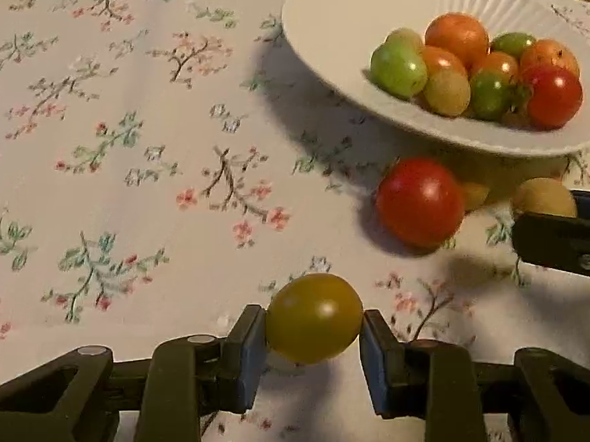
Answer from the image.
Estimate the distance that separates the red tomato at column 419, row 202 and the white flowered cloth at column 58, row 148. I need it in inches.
~7.4 inches
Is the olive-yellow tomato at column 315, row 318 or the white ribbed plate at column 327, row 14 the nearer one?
the olive-yellow tomato
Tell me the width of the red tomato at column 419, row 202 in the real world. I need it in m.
~0.039 metres
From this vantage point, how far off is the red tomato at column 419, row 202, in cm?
~20.7 centimetres
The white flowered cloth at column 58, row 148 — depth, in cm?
~24.4 centimetres
